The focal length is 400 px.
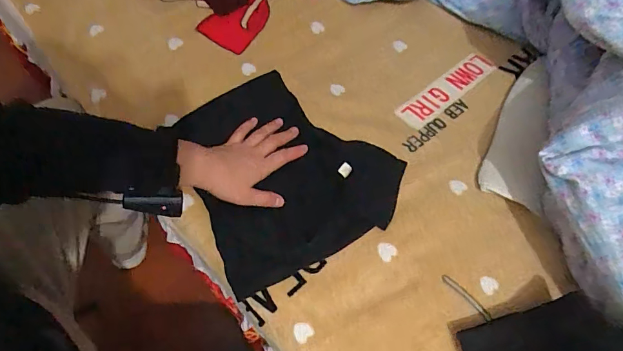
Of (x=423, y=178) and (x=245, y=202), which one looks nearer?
(x=245, y=202)

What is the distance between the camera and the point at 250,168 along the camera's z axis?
50.8 cm

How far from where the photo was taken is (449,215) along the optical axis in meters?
0.56

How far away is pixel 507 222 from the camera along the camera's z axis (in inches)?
22.12

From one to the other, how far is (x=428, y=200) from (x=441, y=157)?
81mm

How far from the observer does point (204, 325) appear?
91.3cm

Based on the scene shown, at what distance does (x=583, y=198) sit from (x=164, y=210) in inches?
18.36

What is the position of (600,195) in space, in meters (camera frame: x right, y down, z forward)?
(0.304, 0.021, 0.454)

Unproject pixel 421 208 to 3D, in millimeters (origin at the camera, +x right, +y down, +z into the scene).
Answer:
(146, 45, 554)

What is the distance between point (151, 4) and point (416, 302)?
1.852ft

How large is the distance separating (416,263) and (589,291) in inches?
7.88

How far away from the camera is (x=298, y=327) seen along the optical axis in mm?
488

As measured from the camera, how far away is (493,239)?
549mm

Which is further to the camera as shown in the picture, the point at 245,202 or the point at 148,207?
the point at 245,202

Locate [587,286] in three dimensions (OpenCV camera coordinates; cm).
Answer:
(33.0, 13.3, 51.6)

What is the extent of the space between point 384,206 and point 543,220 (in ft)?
0.70

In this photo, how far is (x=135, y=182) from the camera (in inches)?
17.34

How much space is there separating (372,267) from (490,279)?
14.4 centimetres

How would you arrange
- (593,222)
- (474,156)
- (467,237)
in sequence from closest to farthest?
(593,222) → (467,237) → (474,156)

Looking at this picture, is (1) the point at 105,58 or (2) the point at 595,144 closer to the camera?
(2) the point at 595,144

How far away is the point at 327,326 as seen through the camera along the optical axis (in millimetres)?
490

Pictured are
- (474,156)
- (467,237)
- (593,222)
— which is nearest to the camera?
(593,222)

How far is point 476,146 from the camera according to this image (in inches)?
24.01
